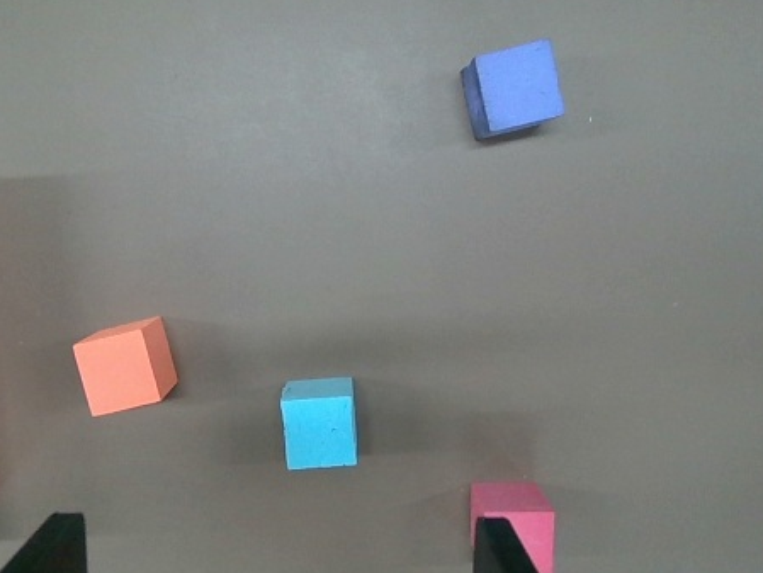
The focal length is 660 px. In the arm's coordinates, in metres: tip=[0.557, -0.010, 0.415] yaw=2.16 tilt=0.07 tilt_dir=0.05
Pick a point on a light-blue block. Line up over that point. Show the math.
Light-blue block: at (316, 407)
Where the gripper would land: (330, 282)
Error right in the picture: about -0.011 m
Error up in the picture: about -0.092 m
Picture right, in the arm's axes = (cos(yaw), sin(yaw)) = (cos(2.16), sin(2.16)) = (-0.556, 0.831)
Picture up, in the arm's axes = (-sin(yaw), cos(yaw)) = (-0.831, -0.556)
Move = error right * picture right + error up * picture up = -0.011 * (-0.556, 0.831) + (-0.092) * (-0.831, -0.556) = (0.083, 0.042) m
Goal = tip + move = (0.557, -0.010) + (0.083, 0.042) = (0.640, 0.032) m
Distance to move = sqrt(0.083^2 + 0.042^2) = 0.093 m
Lined up to begin with (within 0.02 m)? 0.093 >= 0.02, so no
